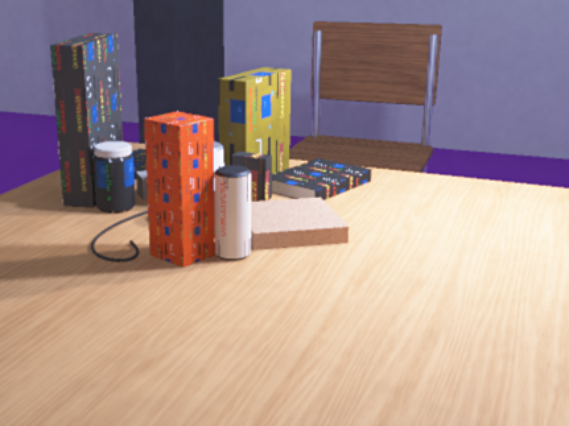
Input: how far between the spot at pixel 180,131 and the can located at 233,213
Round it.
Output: approx. 0.15 metres
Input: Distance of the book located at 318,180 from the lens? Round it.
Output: approx. 1.46 metres
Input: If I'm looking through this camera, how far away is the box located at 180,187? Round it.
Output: approx. 1.08 metres
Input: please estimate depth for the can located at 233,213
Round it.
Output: approx. 1.12 metres
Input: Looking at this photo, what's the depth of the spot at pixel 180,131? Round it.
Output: approx. 1.05 metres
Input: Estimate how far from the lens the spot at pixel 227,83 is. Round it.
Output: approx. 1.41 metres
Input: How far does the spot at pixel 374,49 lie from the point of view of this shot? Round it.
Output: approx. 2.60 metres
